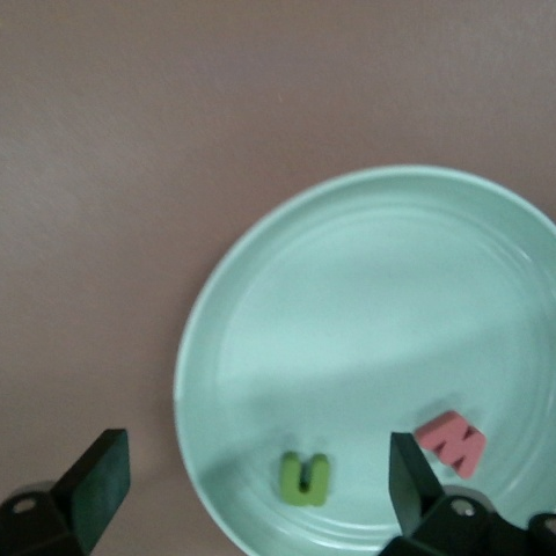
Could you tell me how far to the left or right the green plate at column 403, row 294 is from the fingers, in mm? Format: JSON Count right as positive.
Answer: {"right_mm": 64}
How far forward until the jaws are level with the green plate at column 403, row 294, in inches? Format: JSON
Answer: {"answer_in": 2.1}
